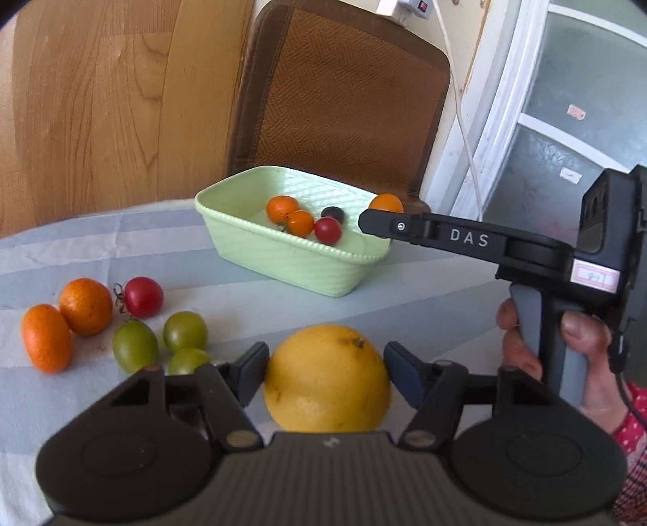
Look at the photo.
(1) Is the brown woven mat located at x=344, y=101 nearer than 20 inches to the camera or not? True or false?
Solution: true
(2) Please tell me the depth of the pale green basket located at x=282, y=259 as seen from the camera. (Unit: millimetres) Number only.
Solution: 228
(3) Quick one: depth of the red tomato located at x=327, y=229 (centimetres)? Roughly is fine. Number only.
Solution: 30
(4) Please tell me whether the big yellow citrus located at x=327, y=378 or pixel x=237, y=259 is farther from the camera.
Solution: pixel x=237, y=259
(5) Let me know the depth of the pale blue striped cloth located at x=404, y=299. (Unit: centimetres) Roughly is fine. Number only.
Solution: 27
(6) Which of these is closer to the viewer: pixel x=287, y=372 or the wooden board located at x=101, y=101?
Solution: pixel x=287, y=372
